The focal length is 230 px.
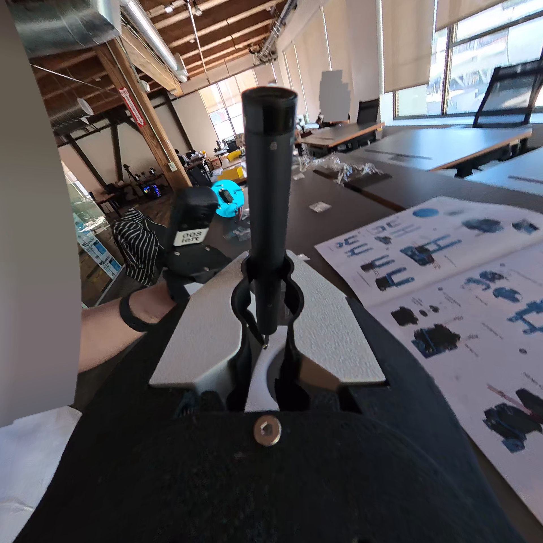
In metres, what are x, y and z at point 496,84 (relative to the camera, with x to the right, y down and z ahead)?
(1.947, -1.618, 1.974)

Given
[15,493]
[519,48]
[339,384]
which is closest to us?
[339,384]

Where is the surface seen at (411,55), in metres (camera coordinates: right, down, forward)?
(2.253, -3.484, 3.671)

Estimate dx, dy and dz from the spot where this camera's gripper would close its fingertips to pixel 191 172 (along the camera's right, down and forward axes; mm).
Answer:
(-1121, -1375, 3037)

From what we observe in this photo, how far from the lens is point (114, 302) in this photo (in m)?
0.33

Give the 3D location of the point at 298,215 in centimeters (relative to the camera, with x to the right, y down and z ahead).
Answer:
(7.6, -15.8, 63.8)

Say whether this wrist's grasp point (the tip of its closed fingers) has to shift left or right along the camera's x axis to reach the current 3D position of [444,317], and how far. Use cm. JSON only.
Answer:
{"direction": "right", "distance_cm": 20.2}

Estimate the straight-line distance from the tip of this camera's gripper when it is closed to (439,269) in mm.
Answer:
286

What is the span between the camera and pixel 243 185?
278.1 centimetres

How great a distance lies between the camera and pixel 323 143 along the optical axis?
287.4 cm

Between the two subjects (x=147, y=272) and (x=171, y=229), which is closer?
(x=171, y=229)

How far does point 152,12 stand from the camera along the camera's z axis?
3.74 meters

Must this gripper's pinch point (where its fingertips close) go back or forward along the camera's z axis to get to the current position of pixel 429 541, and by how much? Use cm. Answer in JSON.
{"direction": "back", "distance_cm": 11.6}

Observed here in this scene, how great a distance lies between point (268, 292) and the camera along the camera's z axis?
0.12 metres

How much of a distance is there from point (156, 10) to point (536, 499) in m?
6.07

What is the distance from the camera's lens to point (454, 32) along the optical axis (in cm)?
309.2

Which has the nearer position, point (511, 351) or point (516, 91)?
point (511, 351)

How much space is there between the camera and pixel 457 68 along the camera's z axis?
3.25m

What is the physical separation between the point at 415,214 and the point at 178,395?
0.52 meters

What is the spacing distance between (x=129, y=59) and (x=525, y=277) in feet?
14.86

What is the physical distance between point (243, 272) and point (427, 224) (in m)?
0.42

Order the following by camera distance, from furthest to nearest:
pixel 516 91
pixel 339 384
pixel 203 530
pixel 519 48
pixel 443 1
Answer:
pixel 443 1
pixel 519 48
pixel 516 91
pixel 339 384
pixel 203 530

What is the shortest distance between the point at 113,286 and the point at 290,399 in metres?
3.96

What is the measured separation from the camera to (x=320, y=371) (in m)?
0.07

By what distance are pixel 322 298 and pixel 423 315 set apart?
0.25m

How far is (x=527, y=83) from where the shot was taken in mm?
1766
